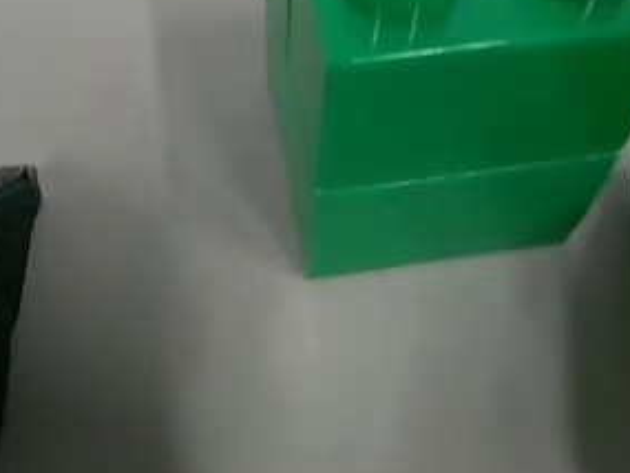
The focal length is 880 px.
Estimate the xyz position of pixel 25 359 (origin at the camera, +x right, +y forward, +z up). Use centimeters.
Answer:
(-3.1, 9.5, -1.3)

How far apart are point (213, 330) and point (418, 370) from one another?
0.075ft

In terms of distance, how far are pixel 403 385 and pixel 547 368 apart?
0.02 m

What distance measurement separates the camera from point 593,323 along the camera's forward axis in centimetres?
10.1

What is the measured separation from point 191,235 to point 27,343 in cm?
2.2

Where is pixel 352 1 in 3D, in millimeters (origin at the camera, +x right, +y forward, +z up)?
(3, 72, 20)

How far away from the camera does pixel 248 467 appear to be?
0.300 ft

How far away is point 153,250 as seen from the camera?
102mm

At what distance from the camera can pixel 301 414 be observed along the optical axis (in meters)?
0.09

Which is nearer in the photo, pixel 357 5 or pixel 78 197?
pixel 357 5

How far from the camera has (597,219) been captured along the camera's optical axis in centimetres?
10.7

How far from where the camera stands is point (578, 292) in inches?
4.03

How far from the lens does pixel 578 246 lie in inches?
4.14

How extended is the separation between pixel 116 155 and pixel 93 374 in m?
0.03

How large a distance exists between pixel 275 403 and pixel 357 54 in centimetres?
4.2

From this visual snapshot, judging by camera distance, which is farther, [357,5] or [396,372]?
[396,372]

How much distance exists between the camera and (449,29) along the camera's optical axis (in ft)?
0.23

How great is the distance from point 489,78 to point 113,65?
59 millimetres

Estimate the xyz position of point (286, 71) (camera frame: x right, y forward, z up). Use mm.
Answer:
(-3, 88, 17)

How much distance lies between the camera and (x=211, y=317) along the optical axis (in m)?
0.10
